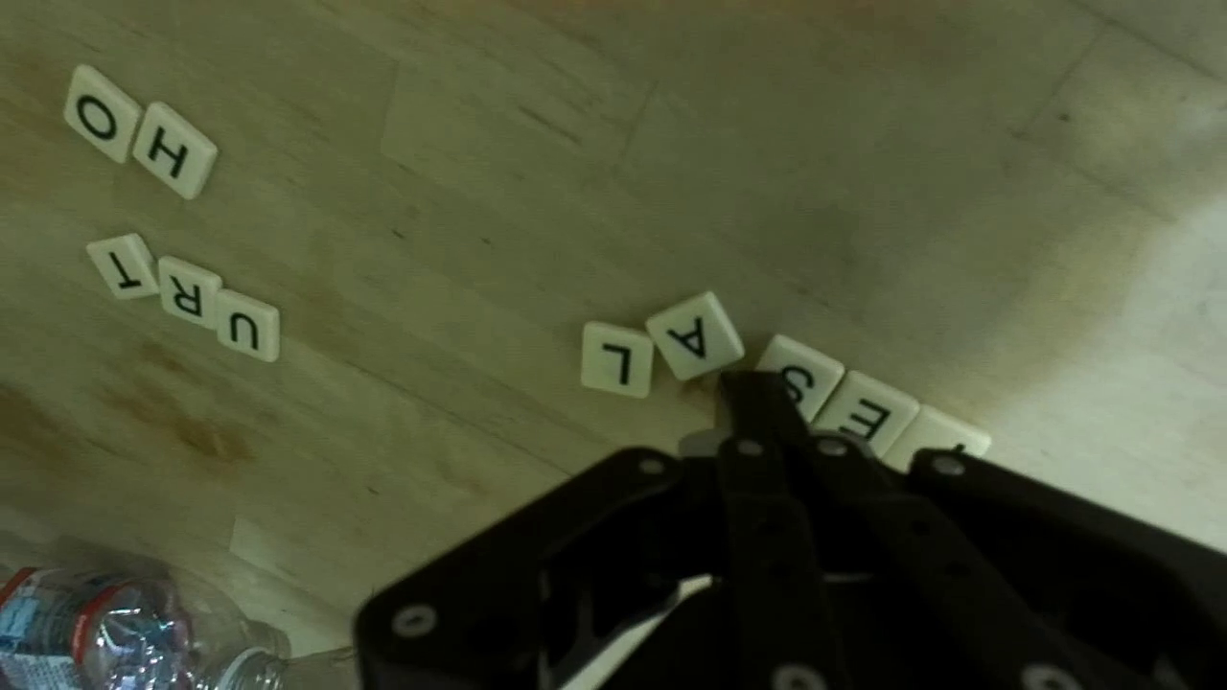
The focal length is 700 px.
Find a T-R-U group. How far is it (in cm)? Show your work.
Location: (189, 289)
Edges: (87, 246), (279, 343)
Size in pixels = √((279 - 87)² + (343 - 246)²) = 215 px
True size ≈ 6.4 cm
Distance = focal length × true size / size in pixels = 700 × 6.4 / 215 = 20.8 cm
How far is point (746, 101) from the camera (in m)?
0.147
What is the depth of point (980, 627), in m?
0.076
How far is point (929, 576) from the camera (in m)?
0.087
